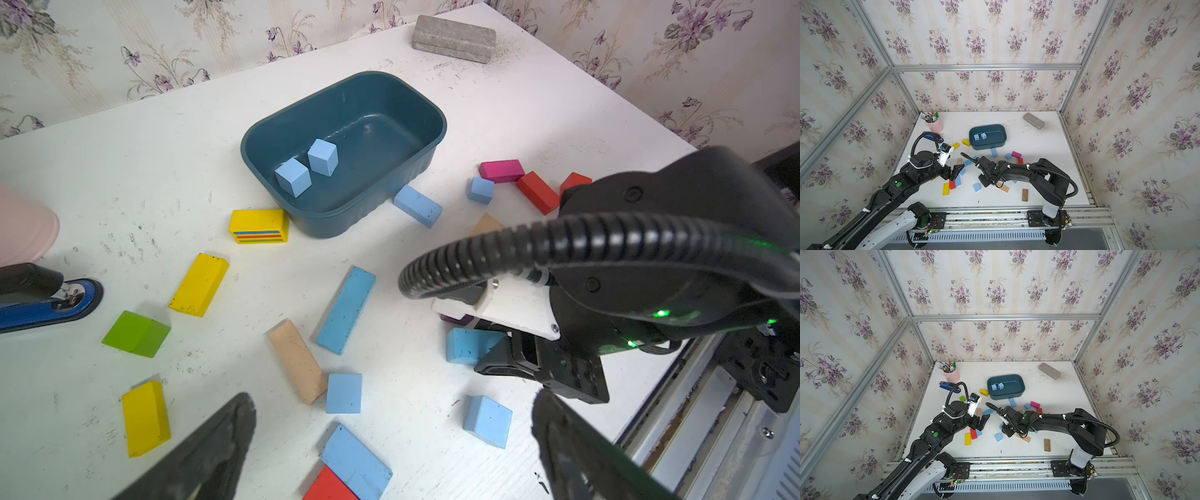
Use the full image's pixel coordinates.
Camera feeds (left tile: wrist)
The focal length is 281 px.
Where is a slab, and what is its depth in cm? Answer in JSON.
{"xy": [356, 461], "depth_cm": 23.9}
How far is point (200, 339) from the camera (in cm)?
28.5
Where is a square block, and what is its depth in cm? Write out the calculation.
Location: (343, 394)
Endpoints: (327, 393), (361, 394)
Apparent span = sqrt((361 - 327)^2 + (394 - 393)^2) = 34 px
True span ≈ 3.1 cm
Depth = focal length * true span / apparent span = 281 * 3.1 / 34 = 25.6 cm
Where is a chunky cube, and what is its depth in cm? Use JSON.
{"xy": [488, 420], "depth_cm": 24.8}
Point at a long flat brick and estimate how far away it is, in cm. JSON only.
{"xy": [345, 308], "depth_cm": 29.8}
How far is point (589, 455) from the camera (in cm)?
6.9
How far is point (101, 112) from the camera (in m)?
0.416
